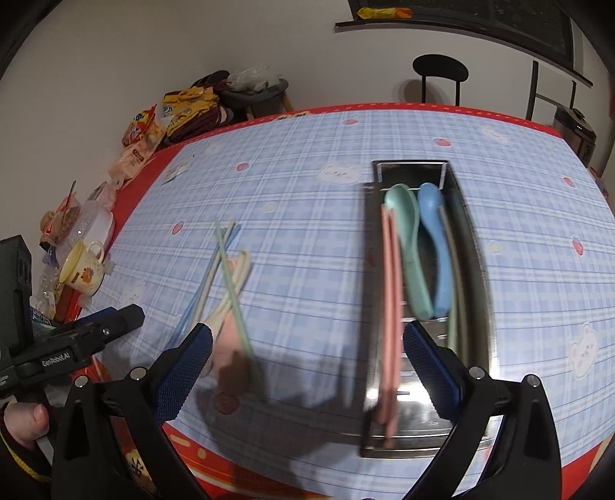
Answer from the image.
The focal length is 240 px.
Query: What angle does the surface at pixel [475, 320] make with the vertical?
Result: 10°
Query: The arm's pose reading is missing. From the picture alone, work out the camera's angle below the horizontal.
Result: 52°
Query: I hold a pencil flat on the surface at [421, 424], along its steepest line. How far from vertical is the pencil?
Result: 89°
